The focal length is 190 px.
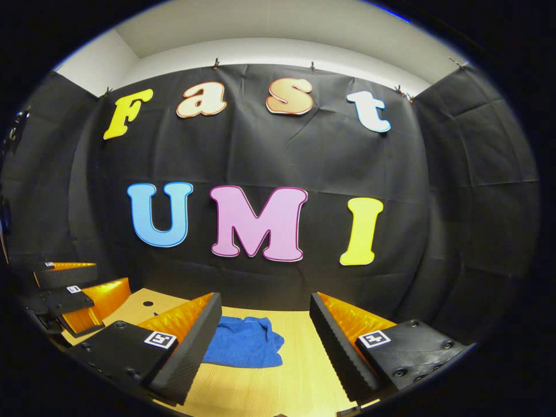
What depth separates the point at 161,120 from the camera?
0.65m

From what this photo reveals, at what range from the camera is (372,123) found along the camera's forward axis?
0.72m

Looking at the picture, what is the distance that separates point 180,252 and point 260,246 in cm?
35.4

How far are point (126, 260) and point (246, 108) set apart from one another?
1036 millimetres

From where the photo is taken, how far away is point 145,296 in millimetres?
665

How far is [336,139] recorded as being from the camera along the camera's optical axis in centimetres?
70.9

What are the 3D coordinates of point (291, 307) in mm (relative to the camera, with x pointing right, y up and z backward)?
(71, -514, -736)

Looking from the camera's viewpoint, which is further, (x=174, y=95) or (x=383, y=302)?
(x=383, y=302)

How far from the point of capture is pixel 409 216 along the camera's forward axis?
2.353 feet

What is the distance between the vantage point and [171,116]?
2.134ft

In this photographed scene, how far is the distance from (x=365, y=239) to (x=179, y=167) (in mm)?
845

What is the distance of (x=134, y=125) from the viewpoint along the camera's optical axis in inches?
25.19

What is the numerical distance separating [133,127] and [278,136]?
74.9 centimetres

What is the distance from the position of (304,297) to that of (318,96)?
1.04m

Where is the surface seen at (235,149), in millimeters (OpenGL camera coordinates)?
(-164, 264, -682)

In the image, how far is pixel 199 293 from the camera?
2.372ft

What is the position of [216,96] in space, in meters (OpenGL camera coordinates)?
(-0.267, 0.584, -0.664)

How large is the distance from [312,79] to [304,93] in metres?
0.14

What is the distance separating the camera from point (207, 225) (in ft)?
2.28
